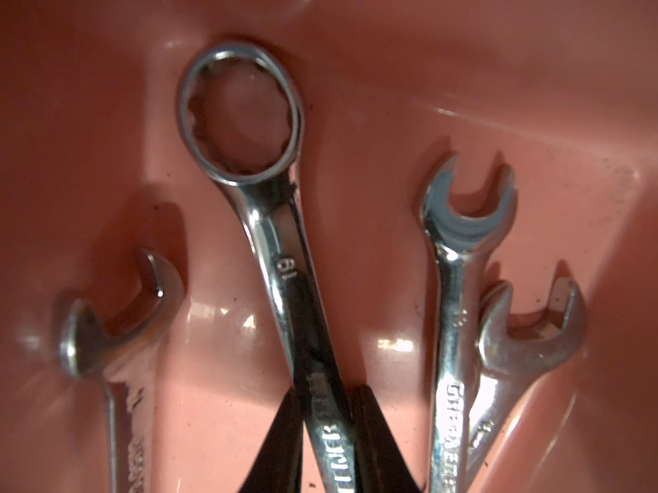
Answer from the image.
(1) How much distance separates the camera from the wrench at pixel x=290, y=274 in cm? No need to be exact.
Solution: about 7 cm
(2) How much distance separates the camera from the surface at x=211, y=314 in cm? No need to be exact.
Solution: about 9 cm
(3) How much distance separates the camera from the surface at x=511, y=389 in cm? No need to be exact.
Solution: about 9 cm
(4) How much distance separates the camera from the surface at x=235, y=64 in cm? No need to be exact.
Solution: about 6 cm
(5) How much distance separates the camera from the surface at x=127, y=355 in cm? No need to be exact.
Solution: about 7 cm
(6) How much distance separates the camera from the surface at x=185, y=181 in cm? No need to be exact.
Solution: about 7 cm
